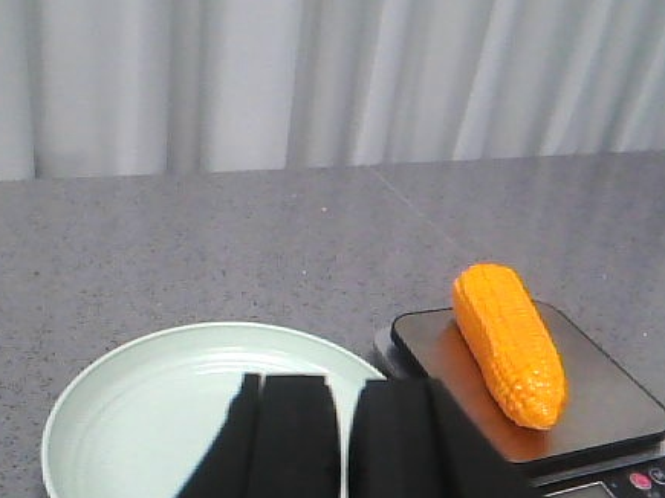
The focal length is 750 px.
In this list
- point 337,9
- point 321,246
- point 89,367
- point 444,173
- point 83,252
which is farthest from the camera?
point 444,173

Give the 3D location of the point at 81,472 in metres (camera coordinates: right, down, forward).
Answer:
(-0.128, 0.114, 0.386)

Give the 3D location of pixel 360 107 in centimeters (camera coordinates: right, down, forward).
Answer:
(2.9, -14.6, 77.7)

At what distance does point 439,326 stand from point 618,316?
7.57 inches

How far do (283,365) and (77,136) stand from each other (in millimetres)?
353

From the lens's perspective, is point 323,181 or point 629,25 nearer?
point 323,181

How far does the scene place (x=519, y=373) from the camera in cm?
42.0

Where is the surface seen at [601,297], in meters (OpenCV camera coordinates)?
(0.232, 0.042, 0.644)

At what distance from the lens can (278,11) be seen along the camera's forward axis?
700mm

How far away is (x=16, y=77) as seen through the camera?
64.8 centimetres

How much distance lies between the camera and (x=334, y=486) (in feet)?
0.286

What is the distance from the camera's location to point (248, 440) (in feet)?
0.309

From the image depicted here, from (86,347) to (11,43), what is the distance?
29.7cm

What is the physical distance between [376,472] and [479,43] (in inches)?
29.93

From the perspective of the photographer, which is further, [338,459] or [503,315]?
[503,315]

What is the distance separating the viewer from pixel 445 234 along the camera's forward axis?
2.341ft

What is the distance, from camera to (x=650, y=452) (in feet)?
1.433

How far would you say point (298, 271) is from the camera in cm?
61.5

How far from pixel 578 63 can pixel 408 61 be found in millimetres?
214

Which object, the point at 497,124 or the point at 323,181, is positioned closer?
the point at 323,181

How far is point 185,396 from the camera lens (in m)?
0.450

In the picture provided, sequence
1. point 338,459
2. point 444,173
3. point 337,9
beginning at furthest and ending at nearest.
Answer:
point 444,173 > point 337,9 > point 338,459

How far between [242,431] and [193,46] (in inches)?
26.35
